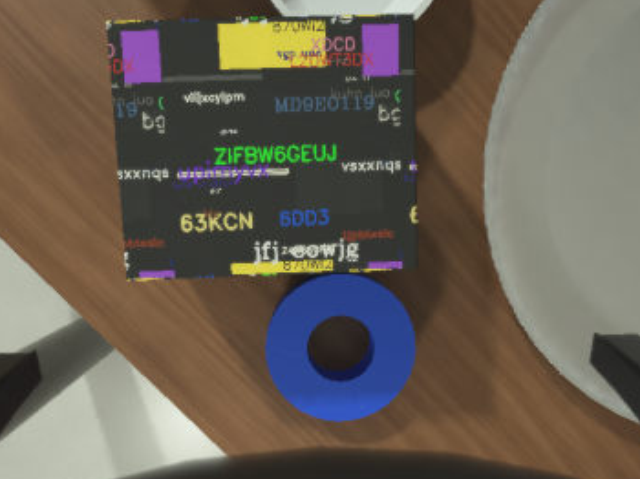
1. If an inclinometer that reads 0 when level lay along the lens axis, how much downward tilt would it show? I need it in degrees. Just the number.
86
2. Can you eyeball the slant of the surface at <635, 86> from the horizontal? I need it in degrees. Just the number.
0
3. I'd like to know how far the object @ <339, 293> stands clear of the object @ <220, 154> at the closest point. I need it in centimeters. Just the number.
0.8
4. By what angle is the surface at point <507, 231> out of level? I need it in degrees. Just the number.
22
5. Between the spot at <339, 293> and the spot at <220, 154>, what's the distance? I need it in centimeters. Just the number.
9.9
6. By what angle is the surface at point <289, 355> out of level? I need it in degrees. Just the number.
0
